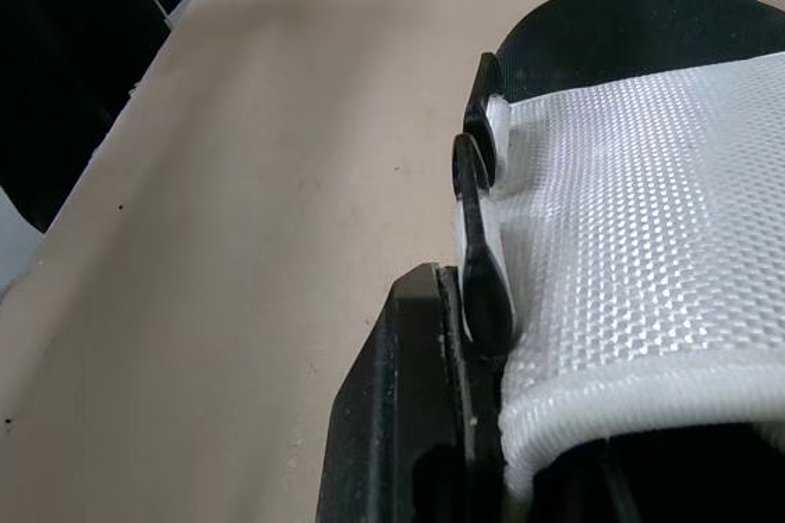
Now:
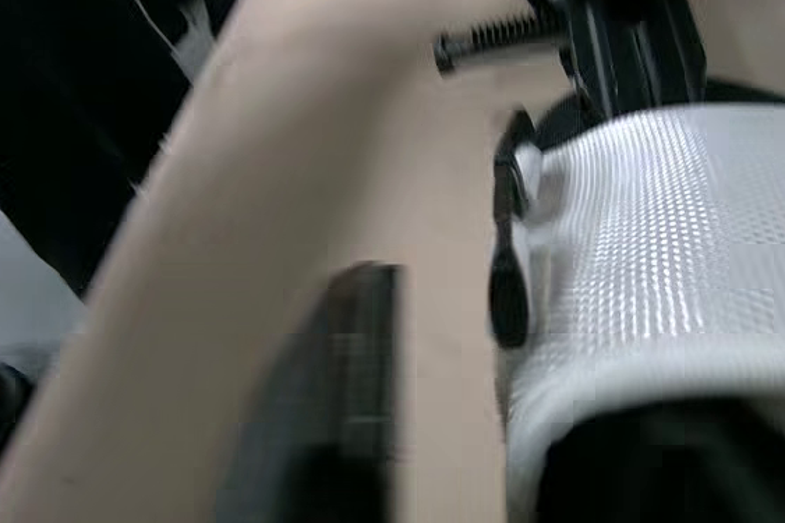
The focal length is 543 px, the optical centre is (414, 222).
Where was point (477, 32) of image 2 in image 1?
moved
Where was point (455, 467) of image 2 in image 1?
hidden
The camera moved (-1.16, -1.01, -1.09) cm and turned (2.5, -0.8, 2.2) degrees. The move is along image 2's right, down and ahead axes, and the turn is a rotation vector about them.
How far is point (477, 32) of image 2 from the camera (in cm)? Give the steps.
In image 1: it moved, so can't triangulate
Estimated depth ~ 16.8 cm
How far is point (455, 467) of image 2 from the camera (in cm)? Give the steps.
In image 1: hidden, so can't triangulate
Estimated depth ~ 11.0 cm
